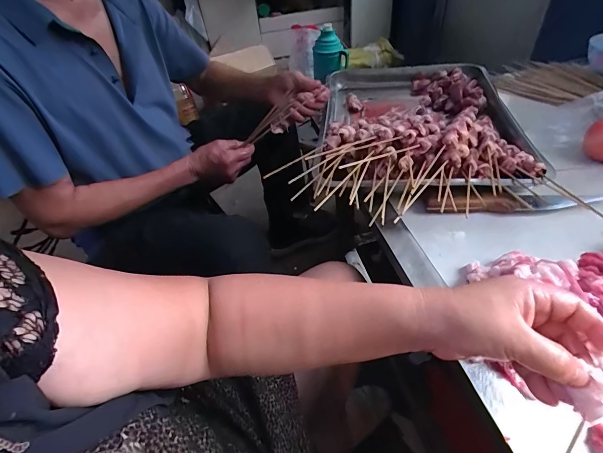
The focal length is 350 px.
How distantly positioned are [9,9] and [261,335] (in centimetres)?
53.9

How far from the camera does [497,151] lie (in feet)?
1.664

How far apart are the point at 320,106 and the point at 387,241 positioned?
0.312m

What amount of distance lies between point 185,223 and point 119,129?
0.617ft

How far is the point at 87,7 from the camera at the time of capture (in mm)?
495

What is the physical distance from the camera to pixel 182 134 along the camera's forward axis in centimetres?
72.3

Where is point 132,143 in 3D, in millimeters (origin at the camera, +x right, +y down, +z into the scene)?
(-295, -144, 609)

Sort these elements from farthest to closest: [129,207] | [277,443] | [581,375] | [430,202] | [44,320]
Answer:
[129,207], [430,202], [277,443], [581,375], [44,320]

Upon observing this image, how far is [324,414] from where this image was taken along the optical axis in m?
0.633

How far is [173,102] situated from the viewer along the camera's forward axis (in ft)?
2.343

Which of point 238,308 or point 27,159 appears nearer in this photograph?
point 238,308

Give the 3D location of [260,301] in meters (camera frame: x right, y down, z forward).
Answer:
(-0.036, 0.065, 0.302)

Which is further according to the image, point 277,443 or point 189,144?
point 189,144

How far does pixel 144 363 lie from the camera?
245 mm

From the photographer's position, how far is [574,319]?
25.9 cm

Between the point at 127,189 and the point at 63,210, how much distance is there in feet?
0.322

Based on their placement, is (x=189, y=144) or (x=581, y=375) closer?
(x=581, y=375)

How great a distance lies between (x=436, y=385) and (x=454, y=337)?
638 mm

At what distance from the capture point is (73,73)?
51.2 centimetres

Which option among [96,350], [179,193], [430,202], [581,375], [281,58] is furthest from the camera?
[281,58]

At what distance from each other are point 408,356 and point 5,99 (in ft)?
3.034

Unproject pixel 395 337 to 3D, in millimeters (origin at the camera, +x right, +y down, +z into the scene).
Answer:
(76, 89, 278)

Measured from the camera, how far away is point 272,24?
1.675m
